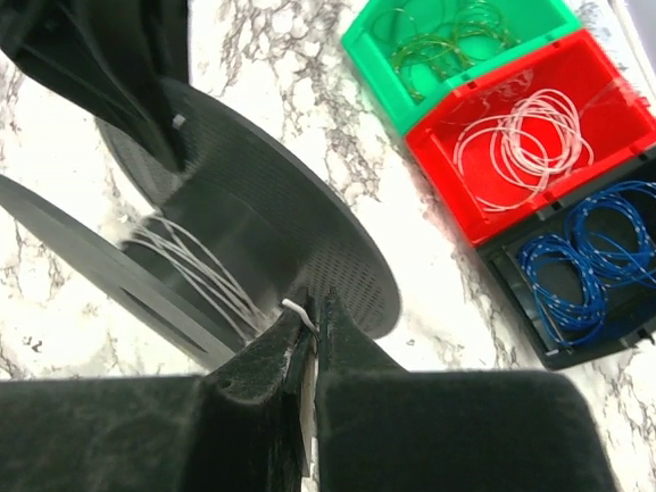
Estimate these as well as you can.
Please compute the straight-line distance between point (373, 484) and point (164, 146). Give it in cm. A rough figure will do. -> 19 cm
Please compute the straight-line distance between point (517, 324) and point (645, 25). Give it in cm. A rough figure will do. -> 36 cm
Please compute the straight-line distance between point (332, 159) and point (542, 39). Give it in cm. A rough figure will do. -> 22 cm
